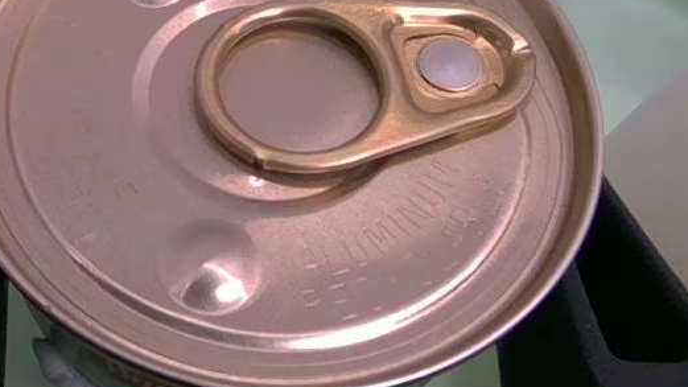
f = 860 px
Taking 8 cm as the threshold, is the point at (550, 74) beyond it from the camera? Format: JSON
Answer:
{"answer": true}
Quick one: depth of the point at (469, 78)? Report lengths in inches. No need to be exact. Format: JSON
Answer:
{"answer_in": 4}
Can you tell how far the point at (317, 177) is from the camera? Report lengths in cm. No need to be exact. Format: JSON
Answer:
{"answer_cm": 9}
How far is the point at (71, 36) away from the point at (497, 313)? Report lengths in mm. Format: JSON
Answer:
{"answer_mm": 54}
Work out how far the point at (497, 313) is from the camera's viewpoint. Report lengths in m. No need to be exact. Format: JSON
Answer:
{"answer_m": 0.09}
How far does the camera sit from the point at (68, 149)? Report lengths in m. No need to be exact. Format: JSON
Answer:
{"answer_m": 0.09}
